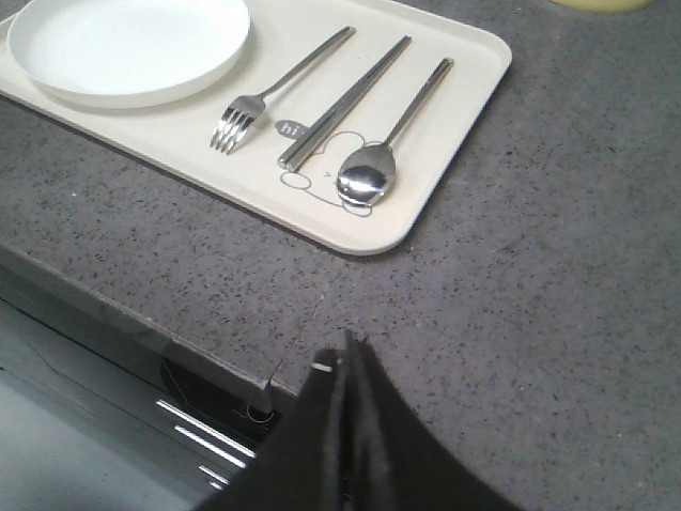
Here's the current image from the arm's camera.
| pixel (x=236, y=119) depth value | 0.367 metres |
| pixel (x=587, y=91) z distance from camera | 0.429 metres |
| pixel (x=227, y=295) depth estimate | 0.300 metres |
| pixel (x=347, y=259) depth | 0.320 metres |
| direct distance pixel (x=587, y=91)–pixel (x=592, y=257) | 0.173 metres |
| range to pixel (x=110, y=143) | 0.363 metres |
